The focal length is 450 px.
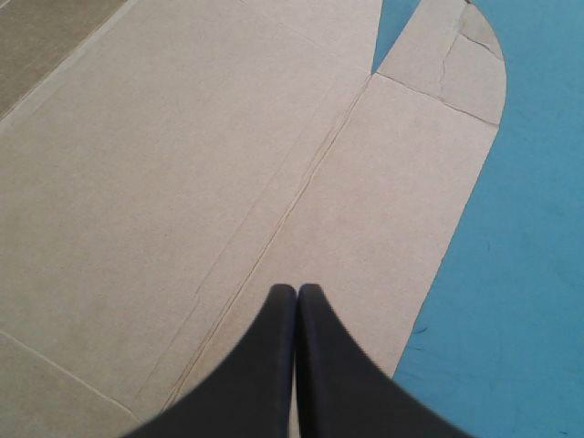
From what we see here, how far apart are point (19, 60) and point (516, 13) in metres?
0.397

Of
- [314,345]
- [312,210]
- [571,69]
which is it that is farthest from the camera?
[571,69]

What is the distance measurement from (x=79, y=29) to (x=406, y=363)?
32.7cm

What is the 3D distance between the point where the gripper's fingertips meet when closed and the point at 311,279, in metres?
0.151

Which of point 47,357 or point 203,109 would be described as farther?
point 203,109

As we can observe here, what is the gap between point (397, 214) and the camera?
29.6 cm

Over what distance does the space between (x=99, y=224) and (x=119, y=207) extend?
15 millimetres

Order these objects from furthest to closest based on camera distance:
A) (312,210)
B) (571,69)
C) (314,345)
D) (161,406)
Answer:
(571,69)
(312,210)
(161,406)
(314,345)

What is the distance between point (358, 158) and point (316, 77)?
0.247 feet

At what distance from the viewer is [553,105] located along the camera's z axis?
346 mm

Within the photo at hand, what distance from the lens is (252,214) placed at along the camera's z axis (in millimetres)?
287

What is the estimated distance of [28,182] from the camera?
11.25 inches

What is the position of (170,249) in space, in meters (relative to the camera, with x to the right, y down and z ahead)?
(-0.073, 0.031, 0.273)

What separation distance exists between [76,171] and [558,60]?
1.227ft

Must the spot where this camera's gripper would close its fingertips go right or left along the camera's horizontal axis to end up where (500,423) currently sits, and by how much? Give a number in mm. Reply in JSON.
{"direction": "right", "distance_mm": 112}

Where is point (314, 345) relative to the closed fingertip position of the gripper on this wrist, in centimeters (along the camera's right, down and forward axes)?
(0.3, -0.4, -3.5)

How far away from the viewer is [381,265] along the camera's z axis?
279mm

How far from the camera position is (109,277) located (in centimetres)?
26.3

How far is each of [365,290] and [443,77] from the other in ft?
0.607

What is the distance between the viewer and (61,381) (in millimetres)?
238

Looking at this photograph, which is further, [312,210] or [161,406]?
[312,210]

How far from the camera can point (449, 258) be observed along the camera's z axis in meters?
0.285

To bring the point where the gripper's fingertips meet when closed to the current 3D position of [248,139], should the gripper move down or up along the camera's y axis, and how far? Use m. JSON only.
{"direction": "up", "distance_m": 0.073}

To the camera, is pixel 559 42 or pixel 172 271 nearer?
pixel 172 271

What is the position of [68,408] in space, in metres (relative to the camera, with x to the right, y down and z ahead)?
(-0.114, 0.108, 0.233)

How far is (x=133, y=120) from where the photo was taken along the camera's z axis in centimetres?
31.2

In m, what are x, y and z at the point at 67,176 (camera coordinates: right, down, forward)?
(-0.142, -0.014, 0.289)
